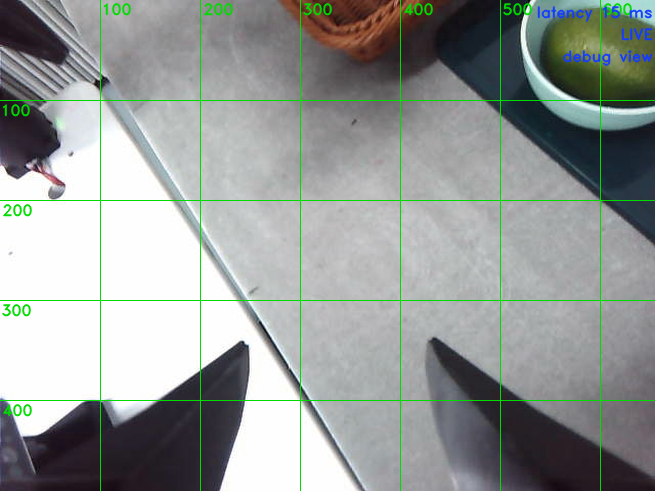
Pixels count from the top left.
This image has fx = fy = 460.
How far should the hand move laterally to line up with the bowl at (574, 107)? About 148 mm right.
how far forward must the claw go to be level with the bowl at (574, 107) 196 mm or so.
